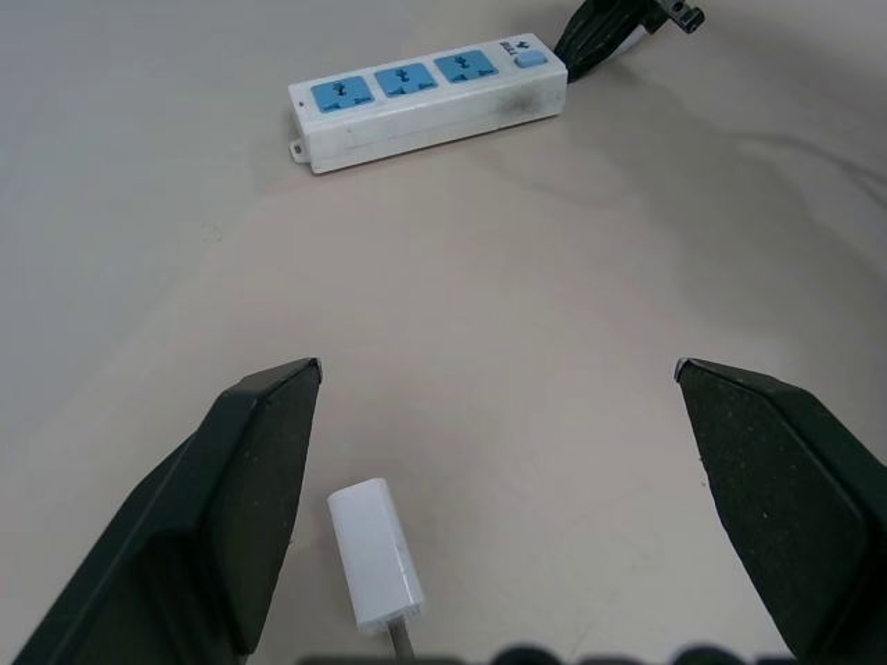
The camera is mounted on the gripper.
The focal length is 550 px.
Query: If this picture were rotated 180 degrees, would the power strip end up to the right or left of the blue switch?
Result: right
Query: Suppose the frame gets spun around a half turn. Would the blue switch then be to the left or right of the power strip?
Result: left
